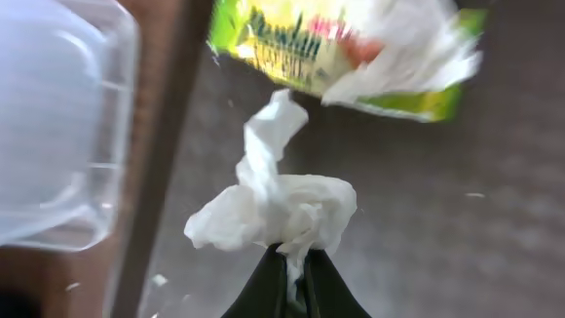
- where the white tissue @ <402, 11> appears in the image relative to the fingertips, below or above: Above.
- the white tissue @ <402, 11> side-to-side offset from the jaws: 5 centimetres to the right.
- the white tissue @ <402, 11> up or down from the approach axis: Up.
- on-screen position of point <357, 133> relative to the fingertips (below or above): Above.
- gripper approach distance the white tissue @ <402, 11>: 8 centimetres.
